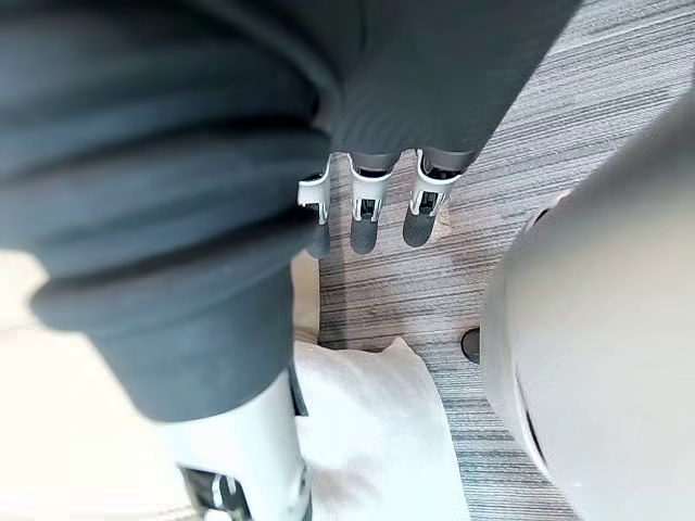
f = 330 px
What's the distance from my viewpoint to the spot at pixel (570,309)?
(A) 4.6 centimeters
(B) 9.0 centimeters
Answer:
B
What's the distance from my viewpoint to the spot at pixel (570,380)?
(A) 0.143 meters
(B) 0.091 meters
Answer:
B
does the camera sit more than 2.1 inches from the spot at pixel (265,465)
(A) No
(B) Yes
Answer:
B
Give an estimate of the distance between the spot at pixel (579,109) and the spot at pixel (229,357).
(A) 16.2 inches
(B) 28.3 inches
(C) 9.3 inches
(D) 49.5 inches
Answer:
B
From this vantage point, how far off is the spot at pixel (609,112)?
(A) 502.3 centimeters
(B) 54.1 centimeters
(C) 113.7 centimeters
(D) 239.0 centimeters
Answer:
B
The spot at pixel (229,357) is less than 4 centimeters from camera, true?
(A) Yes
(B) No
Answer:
B
